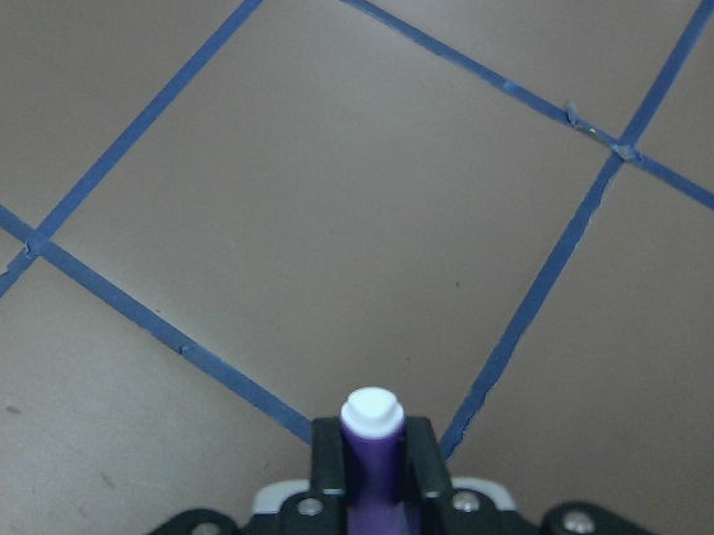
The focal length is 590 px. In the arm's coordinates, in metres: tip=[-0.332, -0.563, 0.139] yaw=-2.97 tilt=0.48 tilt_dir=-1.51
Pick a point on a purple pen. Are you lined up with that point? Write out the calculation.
Purple pen: at (374, 419)
Going straight down, the gripper lands at: (370, 454)
Offset right in the image ≈ -0.002 m
Offset up in the image ≈ 0.007 m
Image right, in the arm's axes = (cos(yaw), sin(yaw)) = (cos(-2.97), sin(-2.97)) = (-0.985, -0.171)
Image up, in the arm's axes = (-sin(yaw), cos(yaw)) = (0.171, -0.985)
Move = offset right · image right + offset up · image up = -0.002 · (-0.985, -0.171) + 0.007 · (0.171, -0.985) = (0.003, -0.007) m
Target = tip + move = (-0.332, -0.563) + (0.003, -0.007) = (-0.329, -0.570) m
Distance to move = √(0.003² + (-0.007)²) = 0.008 m
Lined up (within 0.02 m)? 0.008 < 0.02, so yes
